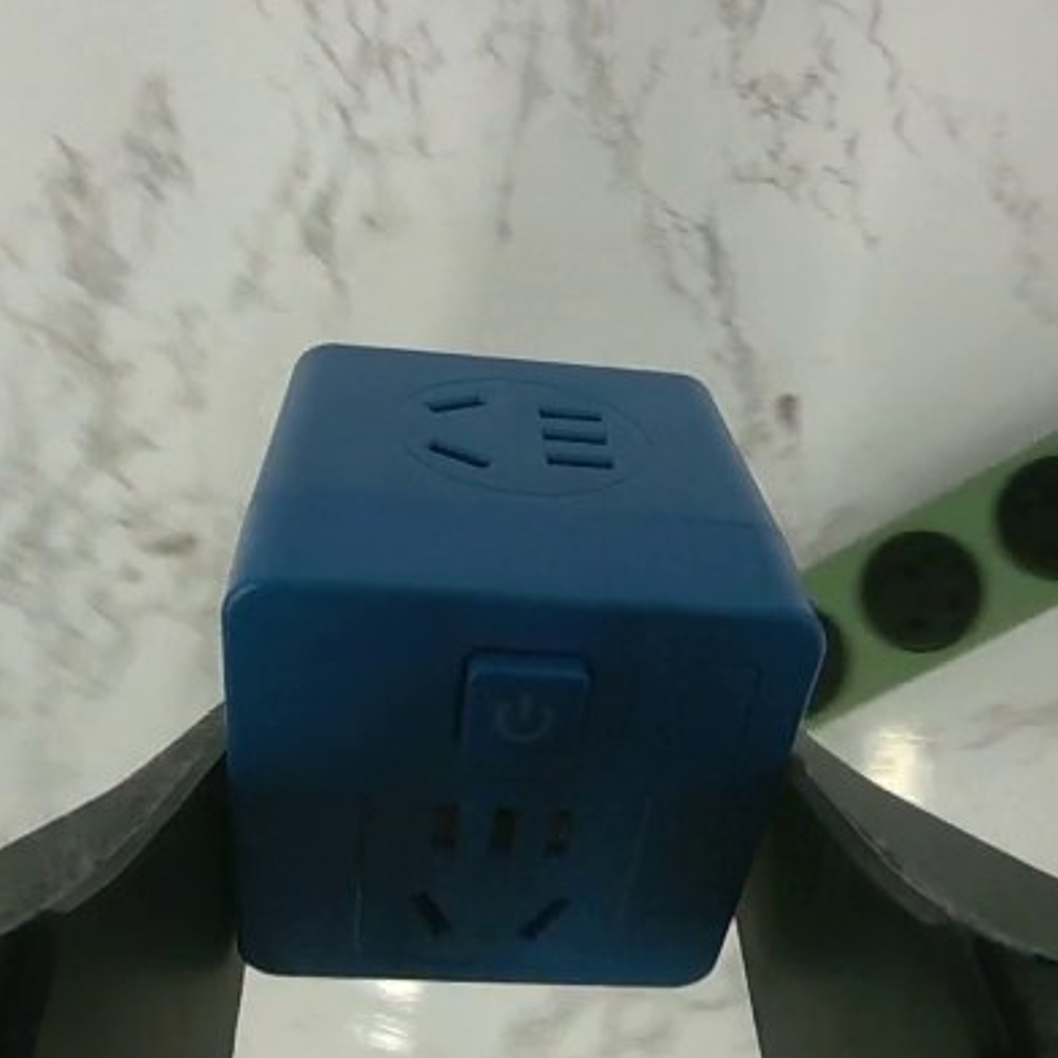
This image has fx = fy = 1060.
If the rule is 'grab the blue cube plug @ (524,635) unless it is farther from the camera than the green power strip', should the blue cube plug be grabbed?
yes
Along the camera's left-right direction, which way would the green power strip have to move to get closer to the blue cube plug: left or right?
left
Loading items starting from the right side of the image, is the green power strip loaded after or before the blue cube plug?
before
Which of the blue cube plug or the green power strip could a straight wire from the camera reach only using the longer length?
the green power strip
